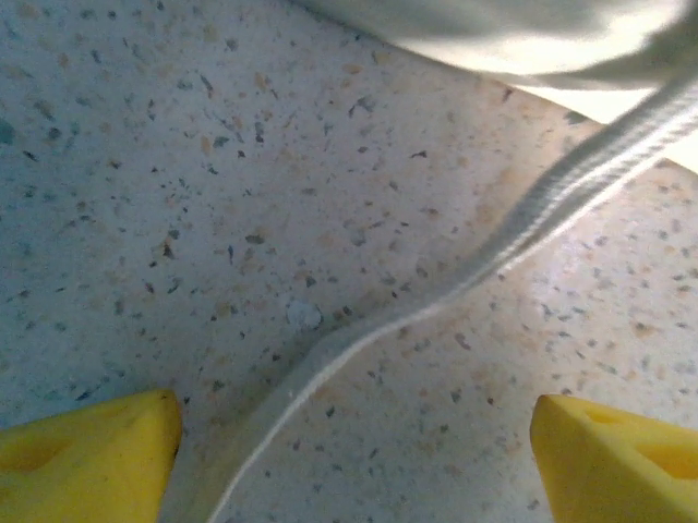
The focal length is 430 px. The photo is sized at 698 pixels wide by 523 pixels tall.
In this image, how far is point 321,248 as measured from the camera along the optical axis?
0.302 feet

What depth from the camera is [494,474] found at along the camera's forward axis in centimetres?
10.5

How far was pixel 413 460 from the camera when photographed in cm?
10.3

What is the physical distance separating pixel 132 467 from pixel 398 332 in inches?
2.31

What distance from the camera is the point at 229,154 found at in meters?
0.09

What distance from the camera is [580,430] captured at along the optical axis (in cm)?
7.5

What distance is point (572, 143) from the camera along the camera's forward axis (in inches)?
3.55

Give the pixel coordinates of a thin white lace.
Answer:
[436,300]

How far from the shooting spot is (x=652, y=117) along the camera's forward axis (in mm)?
73

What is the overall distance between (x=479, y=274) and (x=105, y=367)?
0.09 metres

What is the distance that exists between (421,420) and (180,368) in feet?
0.19

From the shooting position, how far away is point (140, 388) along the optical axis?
0.316 feet

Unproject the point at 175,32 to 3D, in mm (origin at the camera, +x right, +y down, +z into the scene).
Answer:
(-34, -45, 83)

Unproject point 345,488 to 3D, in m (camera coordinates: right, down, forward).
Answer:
(-0.001, 0.056, 0.104)

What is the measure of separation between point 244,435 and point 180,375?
21 mm
